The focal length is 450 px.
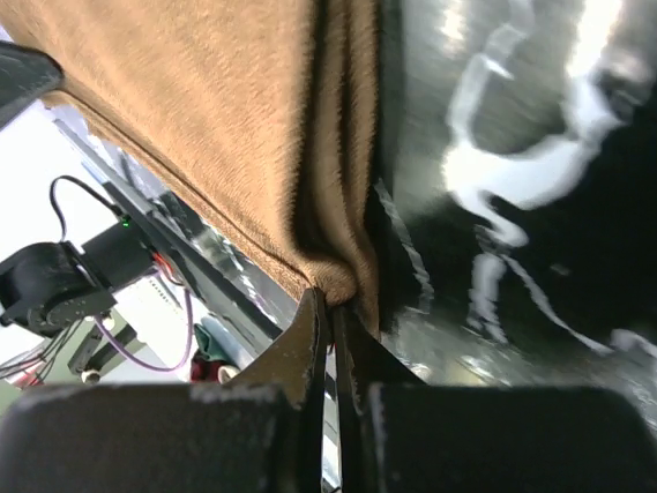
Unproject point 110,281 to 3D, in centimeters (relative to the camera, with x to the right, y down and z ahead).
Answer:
(-23.0, 3.7, 47.9)

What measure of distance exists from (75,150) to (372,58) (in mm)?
717

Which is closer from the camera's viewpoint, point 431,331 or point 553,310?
point 553,310

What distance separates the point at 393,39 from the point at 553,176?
32 mm

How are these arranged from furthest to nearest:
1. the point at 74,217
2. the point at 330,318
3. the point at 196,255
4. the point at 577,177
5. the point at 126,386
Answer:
the point at 74,217
the point at 196,255
the point at 330,318
the point at 577,177
the point at 126,386

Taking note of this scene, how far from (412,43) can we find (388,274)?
66 millimetres

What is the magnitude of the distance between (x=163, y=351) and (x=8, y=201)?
43.9 cm

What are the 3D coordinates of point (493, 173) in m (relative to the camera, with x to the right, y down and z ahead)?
(0.026, -0.011, 0.070)

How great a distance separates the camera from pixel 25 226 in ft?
2.372

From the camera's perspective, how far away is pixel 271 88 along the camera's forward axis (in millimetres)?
95

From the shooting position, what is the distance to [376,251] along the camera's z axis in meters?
0.118

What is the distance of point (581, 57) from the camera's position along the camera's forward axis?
5.0 centimetres

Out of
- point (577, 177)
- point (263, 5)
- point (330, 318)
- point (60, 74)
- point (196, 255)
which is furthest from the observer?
point (196, 255)

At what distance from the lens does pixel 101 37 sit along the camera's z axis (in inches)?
6.56

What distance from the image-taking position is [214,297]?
42.0 cm

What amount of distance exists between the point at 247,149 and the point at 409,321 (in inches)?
2.60

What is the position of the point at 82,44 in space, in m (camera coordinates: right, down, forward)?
(-0.103, -0.084, 0.188)

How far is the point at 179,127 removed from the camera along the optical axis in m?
0.156

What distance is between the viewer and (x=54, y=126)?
683 mm

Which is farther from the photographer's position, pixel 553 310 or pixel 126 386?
pixel 553 310

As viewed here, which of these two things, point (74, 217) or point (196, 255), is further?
point (74, 217)

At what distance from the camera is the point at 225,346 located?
2.301 feet
